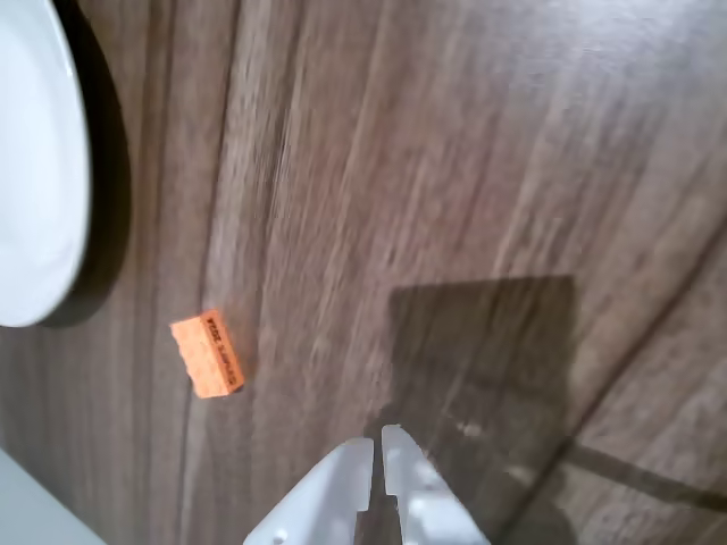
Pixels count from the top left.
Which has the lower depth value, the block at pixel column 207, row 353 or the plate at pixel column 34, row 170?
The block.

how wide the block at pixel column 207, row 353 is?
About 2.2 cm.

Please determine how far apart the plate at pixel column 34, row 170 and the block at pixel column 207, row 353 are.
About 13.4 cm.

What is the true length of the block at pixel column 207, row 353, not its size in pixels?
About 3.5 cm.

